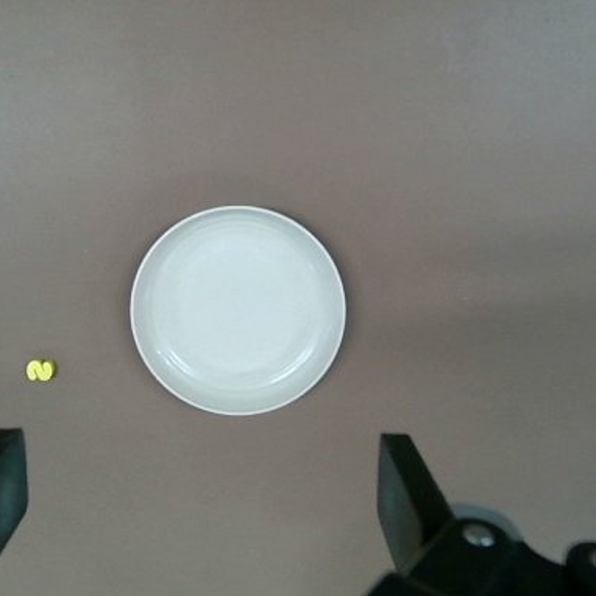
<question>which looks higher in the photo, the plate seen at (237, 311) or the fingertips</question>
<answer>the plate seen at (237, 311)</answer>
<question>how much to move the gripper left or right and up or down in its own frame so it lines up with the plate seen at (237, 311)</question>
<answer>0.006 meters to the right and 0.068 meters down</answer>
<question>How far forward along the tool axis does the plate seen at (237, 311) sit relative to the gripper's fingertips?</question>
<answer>0.407 meters</answer>
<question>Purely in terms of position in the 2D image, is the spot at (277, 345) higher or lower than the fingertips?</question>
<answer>higher</answer>
